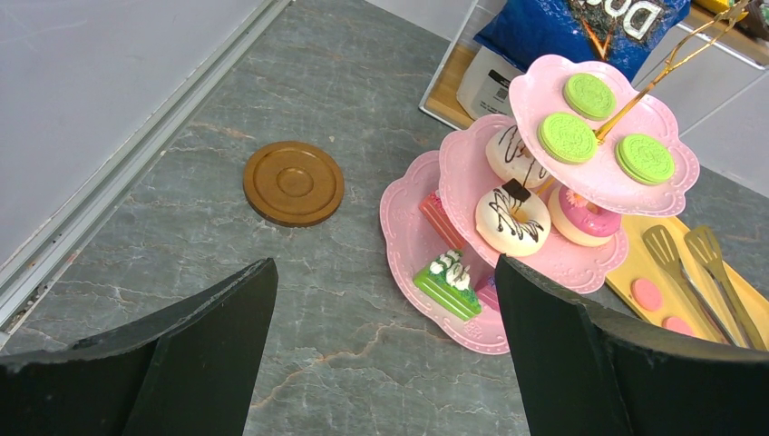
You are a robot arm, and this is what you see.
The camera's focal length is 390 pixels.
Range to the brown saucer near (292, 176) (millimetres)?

438

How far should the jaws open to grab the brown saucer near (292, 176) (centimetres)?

10.6

